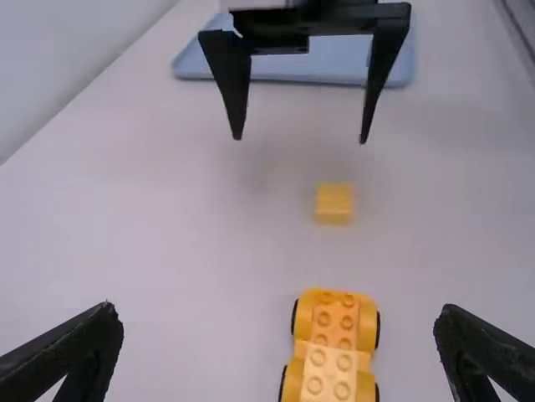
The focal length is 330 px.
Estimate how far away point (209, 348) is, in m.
0.249
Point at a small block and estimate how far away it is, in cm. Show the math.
Pixel: (333, 203)
Opposite edges: (334, 183), (334, 224)
Size in pixels = 224 - 183 = 41 px
True size ≈ 4.0 cm
Depth = focal length × true size / size in pixels = 330 × 4.0 / 41 = 32.2 cm
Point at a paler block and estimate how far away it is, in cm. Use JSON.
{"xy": [328, 371], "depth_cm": 19.5}
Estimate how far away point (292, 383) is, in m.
0.198
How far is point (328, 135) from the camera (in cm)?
39.8
